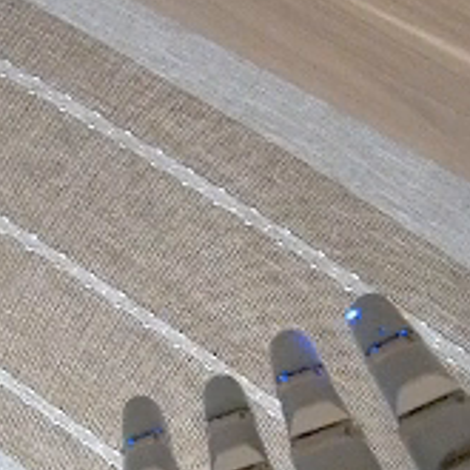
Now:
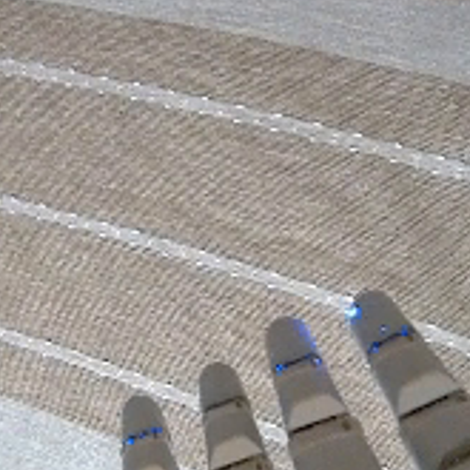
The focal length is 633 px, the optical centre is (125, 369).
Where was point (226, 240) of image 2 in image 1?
[208, 333]
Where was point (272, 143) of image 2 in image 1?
[274, 256]
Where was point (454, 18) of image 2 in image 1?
[467, 201]
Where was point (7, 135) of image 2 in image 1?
[14, 153]
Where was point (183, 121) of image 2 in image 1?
[196, 204]
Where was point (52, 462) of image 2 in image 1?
out of view
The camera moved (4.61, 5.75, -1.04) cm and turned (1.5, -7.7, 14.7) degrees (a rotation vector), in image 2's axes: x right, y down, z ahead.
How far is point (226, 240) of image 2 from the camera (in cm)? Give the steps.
In image 1: (208, 333)
Lens distortion: small, but non-square pixels can throw off triangulation
Depth ≈ 51.6 cm
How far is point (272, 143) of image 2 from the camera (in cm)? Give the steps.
In image 1: (274, 256)
Lens distortion: small, but non-square pixels can throw off triangulation
Depth ≈ 49.7 cm
